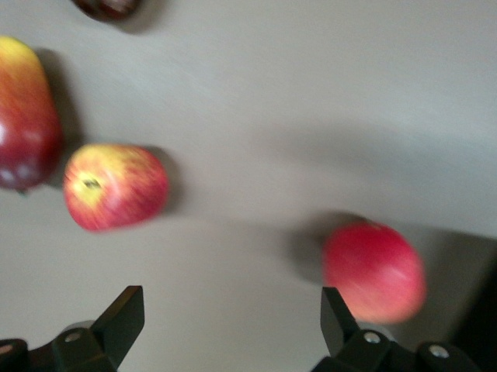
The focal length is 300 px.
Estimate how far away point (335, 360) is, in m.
0.09
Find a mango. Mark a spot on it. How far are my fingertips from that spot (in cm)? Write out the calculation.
Where the fingertips would meet: pixel (232, 302), depth ~ 16.4 cm
Mango: pixel (23, 116), depth ~ 22.4 cm
Ahead = object depth - fingertip depth = 22.4 - 16.4 = 6.0 cm
Right of the fingertips ~ -16.0 cm
Down from the fingertips ~ -11.7 cm
Total distance = sqrt(ahead**2 + right**2 + down**2) = sqrt(6.0**2 + (-16.0)**2 + (-11.7)**2) = 20.7 cm
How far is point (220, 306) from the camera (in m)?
0.31
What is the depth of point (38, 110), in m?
0.23
